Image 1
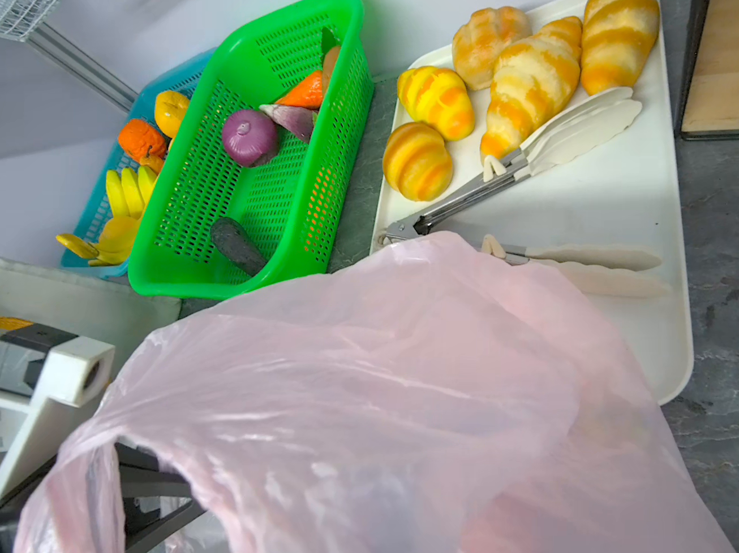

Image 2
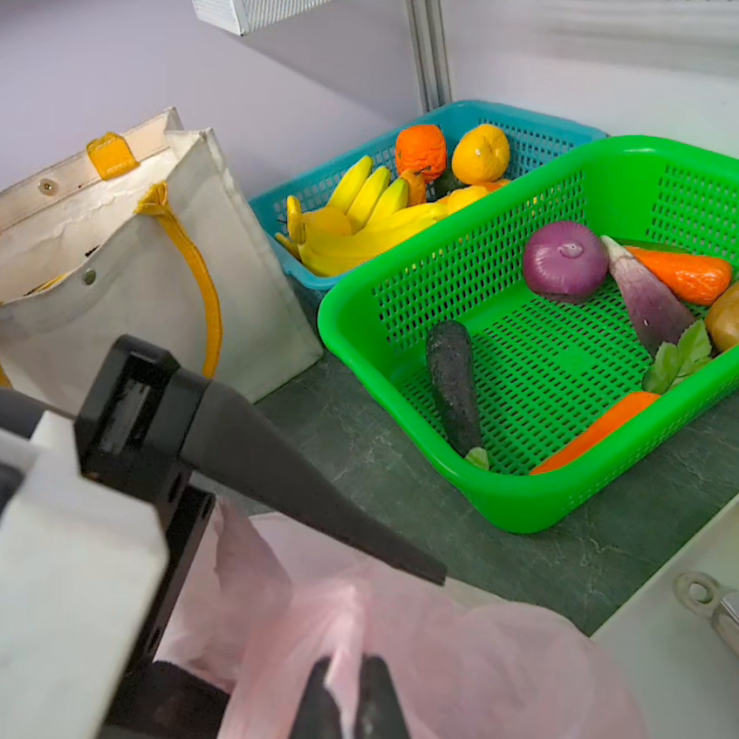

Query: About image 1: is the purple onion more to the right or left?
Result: left
